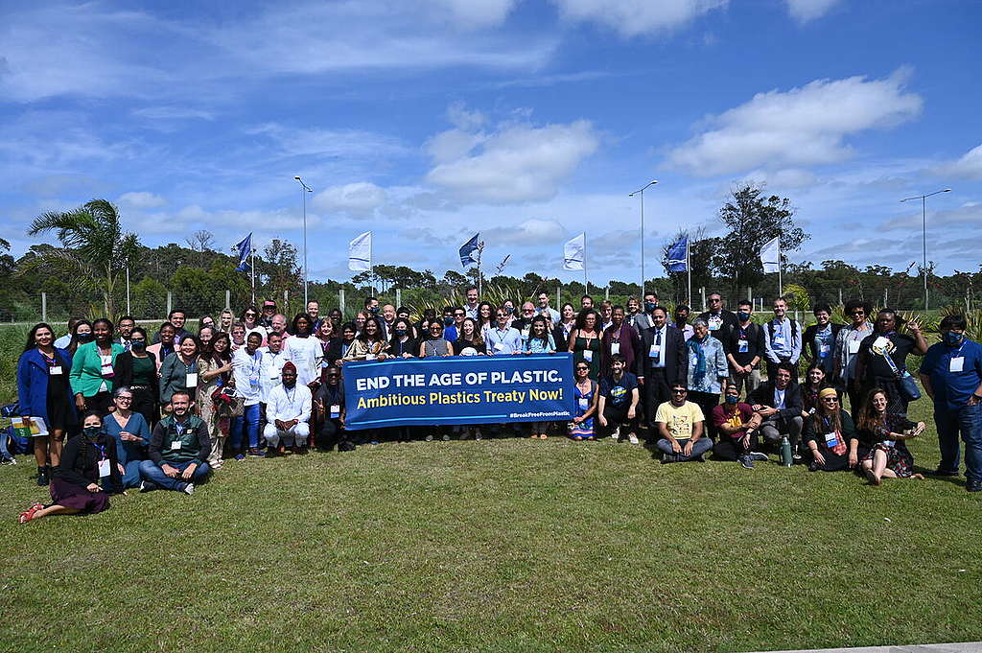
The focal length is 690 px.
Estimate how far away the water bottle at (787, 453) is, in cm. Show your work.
Opposite edges: (785, 436), (787, 467)
Actual size ≈ 33.3 cm
Size in pixels = √((787 - 785)² + (467 - 436)²) = 31 px
Distance from the camera = focal length · actual size / size in pixels = 690 · 33.3 / 31 = 741.2 cm
